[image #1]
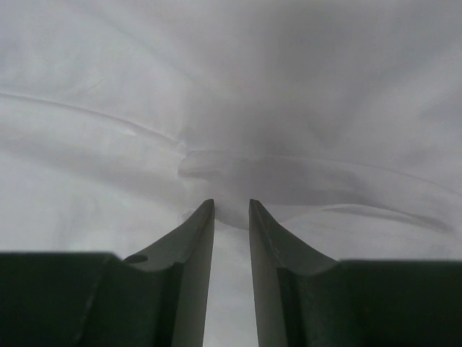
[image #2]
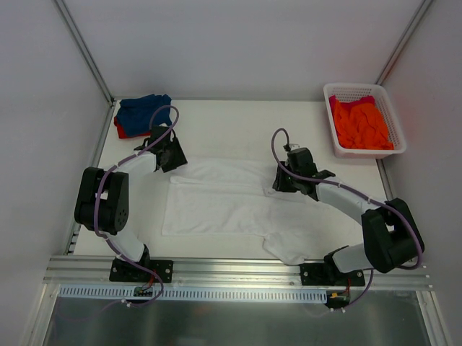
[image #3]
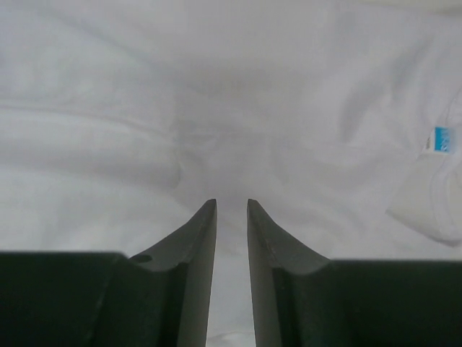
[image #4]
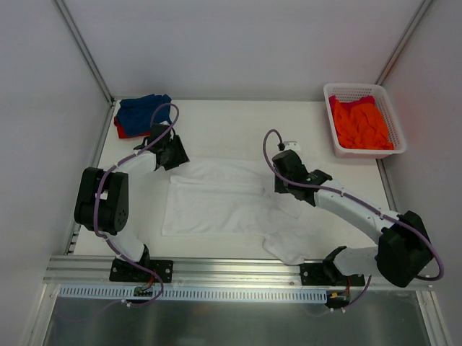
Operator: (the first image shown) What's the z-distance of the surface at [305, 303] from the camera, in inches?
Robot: Around 1.9 in.
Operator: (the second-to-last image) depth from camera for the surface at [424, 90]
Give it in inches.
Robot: Around 8.5 in.
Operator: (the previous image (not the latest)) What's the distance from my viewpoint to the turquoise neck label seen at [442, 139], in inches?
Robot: Around 8.6 in.
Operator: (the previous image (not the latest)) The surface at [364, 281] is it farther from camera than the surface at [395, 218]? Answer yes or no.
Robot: No.
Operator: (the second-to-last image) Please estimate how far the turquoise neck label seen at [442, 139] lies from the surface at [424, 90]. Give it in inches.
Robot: Around 1.6 in.
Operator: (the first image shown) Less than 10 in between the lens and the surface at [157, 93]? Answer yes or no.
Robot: Yes.
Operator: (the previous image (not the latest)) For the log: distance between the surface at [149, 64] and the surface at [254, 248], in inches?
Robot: Around 6.9 in.
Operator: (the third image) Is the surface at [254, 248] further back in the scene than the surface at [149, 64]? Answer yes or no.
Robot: No.
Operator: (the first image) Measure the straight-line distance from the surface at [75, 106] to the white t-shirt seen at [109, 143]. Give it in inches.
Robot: Around 1.5 in.
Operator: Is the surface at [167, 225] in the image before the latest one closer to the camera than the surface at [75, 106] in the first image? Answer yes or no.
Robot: No.
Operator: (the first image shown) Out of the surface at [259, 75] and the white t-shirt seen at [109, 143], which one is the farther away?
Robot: The white t-shirt seen at [109, 143].
